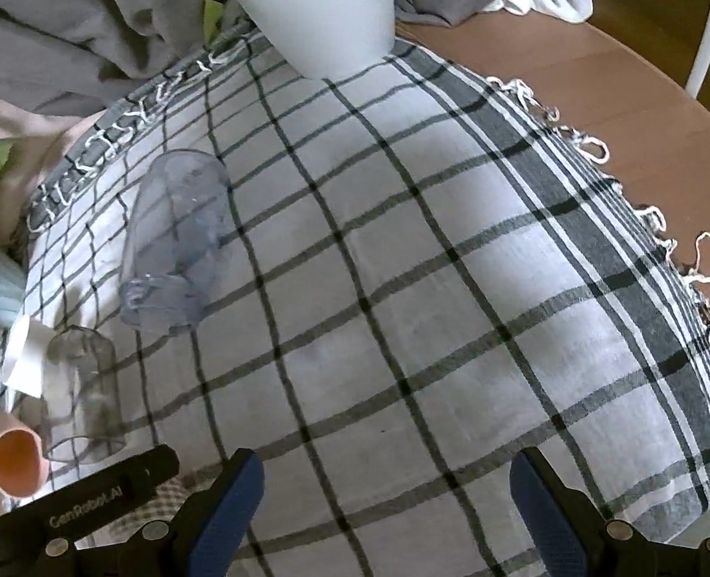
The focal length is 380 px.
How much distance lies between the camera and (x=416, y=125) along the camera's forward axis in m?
0.267

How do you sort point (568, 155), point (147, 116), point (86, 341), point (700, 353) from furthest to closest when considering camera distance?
point (147, 116)
point (86, 341)
point (568, 155)
point (700, 353)

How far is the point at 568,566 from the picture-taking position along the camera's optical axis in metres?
0.057

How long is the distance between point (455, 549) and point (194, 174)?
280mm

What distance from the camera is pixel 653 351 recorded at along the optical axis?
15.4cm

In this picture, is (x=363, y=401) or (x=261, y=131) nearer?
(x=363, y=401)

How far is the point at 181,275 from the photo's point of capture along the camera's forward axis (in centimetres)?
21.7

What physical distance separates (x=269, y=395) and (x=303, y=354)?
32 mm

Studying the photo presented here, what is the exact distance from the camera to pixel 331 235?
0.805ft

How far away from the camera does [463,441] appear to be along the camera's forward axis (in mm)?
170

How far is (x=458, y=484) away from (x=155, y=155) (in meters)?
0.436

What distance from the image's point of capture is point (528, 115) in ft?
0.775

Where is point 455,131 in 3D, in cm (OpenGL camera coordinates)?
(6.9, 11.5, -25.3)

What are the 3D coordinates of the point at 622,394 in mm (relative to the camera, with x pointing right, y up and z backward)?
(135, -49, -152)

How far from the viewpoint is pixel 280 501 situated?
0.184m

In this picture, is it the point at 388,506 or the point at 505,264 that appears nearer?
the point at 388,506

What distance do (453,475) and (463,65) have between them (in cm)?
33.0
